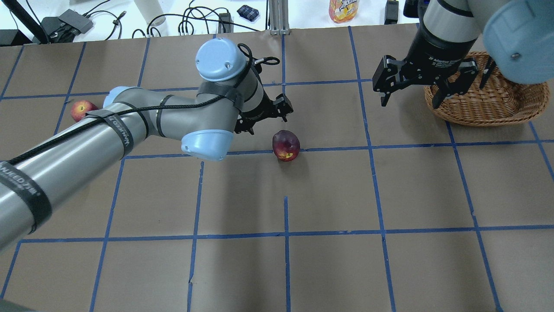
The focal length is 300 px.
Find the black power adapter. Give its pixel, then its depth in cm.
(391, 16), 113.7 cm
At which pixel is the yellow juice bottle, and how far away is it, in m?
(340, 11), 1.139 m
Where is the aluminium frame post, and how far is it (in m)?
(279, 23), 1.025 m
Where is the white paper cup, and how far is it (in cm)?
(150, 9), 116.9 cm
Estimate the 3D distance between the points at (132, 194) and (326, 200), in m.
0.546
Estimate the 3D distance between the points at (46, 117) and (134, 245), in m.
0.554
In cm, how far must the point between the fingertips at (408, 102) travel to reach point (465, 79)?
10.0
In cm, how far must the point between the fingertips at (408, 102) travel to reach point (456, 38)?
18.3
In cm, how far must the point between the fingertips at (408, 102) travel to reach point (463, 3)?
23.0
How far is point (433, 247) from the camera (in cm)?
75.4
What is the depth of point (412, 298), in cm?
71.1
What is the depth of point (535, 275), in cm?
71.7
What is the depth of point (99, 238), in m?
0.806
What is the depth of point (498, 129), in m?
0.873
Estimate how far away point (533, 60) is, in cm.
24.7
